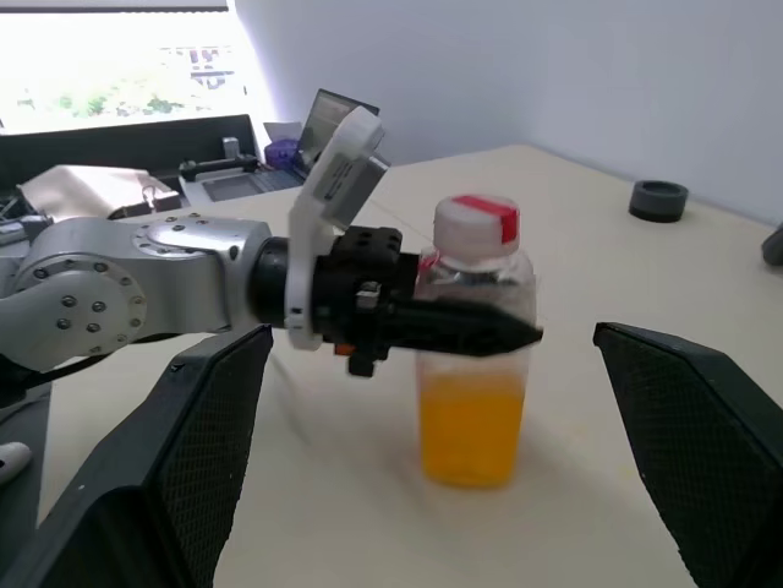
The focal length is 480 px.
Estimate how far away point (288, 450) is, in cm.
31.0
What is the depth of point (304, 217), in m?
0.221
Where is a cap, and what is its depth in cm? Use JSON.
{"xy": [477, 227], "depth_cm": 20.1}
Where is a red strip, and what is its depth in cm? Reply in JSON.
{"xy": [507, 213], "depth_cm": 20.2}
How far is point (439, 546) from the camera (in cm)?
25.7
